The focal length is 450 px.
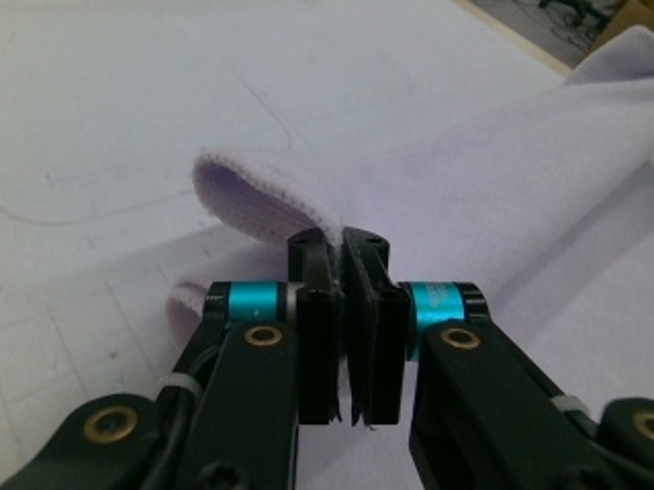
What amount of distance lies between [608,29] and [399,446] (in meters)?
2.929

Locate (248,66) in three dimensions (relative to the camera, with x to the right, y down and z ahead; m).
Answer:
(-0.050, -0.112, 0.275)

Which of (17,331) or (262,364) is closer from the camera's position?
(262,364)

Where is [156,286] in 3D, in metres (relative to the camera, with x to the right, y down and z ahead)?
(-0.062, 0.015, 0.158)

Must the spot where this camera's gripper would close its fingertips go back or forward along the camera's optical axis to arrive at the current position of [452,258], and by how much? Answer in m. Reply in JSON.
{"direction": "forward", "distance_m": 0.072}

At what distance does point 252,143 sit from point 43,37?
131mm

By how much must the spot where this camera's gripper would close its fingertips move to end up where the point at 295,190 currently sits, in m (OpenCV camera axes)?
(-0.009, -0.022, 0.004)

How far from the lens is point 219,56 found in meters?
0.272

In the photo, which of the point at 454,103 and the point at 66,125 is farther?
the point at 454,103

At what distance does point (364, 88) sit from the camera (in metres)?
0.302

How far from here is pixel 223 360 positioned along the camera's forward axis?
0.212 ft

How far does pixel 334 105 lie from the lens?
0.277 meters

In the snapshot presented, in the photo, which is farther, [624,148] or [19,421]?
[624,148]

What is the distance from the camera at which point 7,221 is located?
0.154m

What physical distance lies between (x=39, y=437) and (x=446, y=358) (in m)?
0.115

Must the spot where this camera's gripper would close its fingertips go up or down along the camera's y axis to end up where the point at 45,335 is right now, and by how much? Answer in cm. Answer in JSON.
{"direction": "down", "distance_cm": 2.2}

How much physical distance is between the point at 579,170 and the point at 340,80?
15.3 centimetres

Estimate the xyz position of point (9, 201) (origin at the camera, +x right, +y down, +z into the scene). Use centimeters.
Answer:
(-12.2, -1.7, 15.9)

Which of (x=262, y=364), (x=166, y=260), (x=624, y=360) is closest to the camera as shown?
(x=262, y=364)

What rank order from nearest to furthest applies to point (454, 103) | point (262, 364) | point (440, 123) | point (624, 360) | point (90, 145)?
point (262, 364) → point (90, 145) → point (624, 360) → point (440, 123) → point (454, 103)

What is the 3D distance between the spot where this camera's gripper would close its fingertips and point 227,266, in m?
0.072

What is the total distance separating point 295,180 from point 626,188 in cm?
29.8

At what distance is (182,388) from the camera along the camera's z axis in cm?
6.4

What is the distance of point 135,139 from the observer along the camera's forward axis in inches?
7.96

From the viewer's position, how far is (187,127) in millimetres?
219

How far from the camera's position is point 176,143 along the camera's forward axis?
21.0 centimetres

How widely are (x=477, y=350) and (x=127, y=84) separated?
0.226 m
